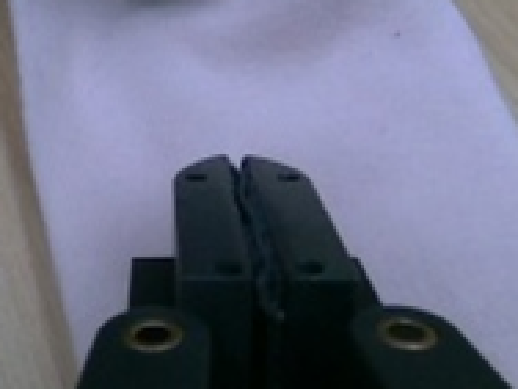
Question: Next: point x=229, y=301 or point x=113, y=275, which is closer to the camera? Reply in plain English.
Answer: point x=229, y=301

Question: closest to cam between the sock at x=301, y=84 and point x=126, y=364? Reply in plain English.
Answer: That would be point x=126, y=364.

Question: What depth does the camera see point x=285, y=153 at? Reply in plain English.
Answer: 10.9 cm or so.

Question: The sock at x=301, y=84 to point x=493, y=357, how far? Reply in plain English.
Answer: Just about 4.9 cm.

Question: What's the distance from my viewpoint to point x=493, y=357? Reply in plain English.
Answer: About 9.8 cm from the camera.

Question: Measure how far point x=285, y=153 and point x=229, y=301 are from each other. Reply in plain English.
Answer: That's roughly 4.4 cm.

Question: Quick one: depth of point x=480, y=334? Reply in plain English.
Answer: 9.9 cm.

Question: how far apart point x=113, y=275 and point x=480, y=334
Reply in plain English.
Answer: I get 4.9 cm.

